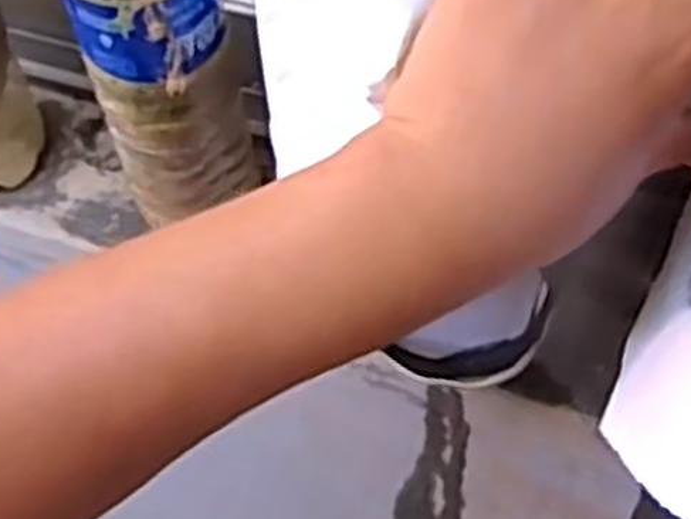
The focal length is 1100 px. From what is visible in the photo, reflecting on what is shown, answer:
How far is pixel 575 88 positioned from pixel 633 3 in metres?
0.03

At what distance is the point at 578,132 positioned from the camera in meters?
0.30

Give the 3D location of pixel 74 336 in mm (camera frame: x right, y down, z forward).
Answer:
(-72, 21, 292)

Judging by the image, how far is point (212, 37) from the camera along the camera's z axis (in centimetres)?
45.1

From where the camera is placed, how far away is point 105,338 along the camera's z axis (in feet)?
0.95

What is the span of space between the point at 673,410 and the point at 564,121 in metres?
0.15

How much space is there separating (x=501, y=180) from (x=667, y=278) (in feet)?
0.46

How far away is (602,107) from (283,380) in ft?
0.37

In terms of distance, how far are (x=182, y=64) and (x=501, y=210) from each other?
0.623 feet

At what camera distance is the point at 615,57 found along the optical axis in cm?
30.2

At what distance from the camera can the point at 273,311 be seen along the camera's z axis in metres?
0.29

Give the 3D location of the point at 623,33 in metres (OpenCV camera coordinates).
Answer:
(0.074, -0.060, 0.304)

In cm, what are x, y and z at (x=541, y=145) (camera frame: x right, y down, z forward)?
(5.2, -3.0, 30.1)

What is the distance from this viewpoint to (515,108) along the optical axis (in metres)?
0.30

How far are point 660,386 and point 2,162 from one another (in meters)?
0.35

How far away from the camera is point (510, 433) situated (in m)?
0.53

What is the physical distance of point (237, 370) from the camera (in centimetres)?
29.5

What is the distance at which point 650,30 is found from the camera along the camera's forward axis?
305mm
